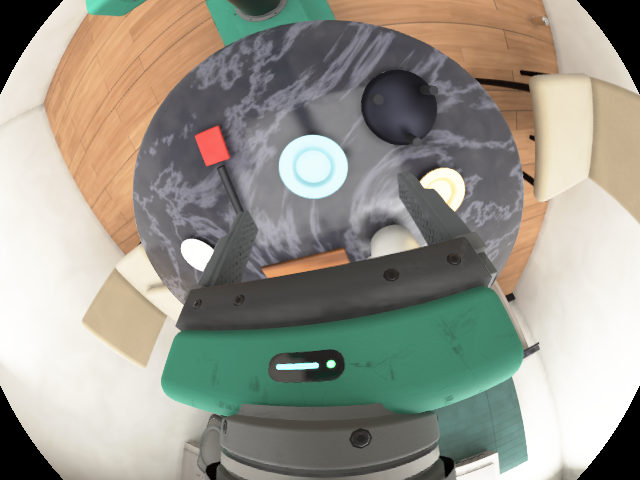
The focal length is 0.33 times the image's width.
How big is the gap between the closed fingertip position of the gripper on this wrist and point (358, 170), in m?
0.210

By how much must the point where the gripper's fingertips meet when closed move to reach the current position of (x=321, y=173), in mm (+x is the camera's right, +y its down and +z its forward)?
(0, -81, 182)

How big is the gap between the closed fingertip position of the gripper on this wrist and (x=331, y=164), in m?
0.194

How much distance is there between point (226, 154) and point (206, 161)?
4.2 centimetres

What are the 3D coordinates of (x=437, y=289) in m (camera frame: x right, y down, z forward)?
(0.032, 0.013, 0.050)

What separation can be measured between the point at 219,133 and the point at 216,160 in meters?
0.048

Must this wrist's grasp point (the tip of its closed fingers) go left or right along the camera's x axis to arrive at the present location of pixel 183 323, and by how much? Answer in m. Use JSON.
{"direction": "left", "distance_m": 0.054}

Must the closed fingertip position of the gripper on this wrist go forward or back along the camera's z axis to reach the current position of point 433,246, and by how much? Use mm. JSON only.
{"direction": "back", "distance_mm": 88}

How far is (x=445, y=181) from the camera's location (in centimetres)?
32.6

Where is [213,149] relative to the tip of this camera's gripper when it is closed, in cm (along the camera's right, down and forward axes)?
(-17.6, -12.1, 14.4)

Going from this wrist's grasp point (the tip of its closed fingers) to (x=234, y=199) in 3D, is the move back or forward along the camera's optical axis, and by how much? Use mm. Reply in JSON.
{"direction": "forward", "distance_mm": 204}

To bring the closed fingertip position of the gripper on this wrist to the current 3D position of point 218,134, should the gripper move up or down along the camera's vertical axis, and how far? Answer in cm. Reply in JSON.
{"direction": "up", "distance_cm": 13.9}

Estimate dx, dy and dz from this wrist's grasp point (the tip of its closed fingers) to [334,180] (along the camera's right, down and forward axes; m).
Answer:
(0.021, -0.069, 0.182)

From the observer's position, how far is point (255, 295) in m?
0.067

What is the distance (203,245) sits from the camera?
43.2 centimetres

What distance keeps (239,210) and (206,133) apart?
0.153 m

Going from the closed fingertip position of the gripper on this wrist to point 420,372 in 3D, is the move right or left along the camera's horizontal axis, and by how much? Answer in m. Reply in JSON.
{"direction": "right", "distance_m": 0.019}

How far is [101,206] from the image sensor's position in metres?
1.201

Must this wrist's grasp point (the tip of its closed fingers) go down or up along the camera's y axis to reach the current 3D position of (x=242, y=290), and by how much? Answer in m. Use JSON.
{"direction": "down", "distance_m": 0.045}

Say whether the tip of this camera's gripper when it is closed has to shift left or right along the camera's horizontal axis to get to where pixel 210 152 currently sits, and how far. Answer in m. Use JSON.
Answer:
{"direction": "left", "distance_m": 0.183}
